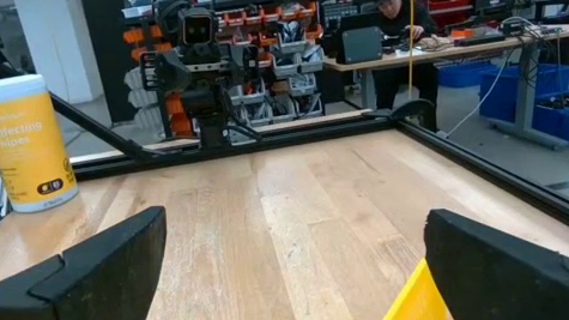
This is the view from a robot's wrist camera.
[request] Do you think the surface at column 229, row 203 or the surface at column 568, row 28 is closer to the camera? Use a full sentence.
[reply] Between the surface at column 229, row 203 and the surface at column 568, row 28, the lens is nearest to the surface at column 229, row 203.
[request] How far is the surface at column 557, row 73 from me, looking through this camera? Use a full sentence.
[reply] The scene depth at the surface at column 557, row 73 is 3.08 metres.
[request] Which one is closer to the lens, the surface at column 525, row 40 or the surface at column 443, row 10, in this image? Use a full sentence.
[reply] Between the surface at column 525, row 40 and the surface at column 443, row 10, the lens is nearest to the surface at column 525, row 40.
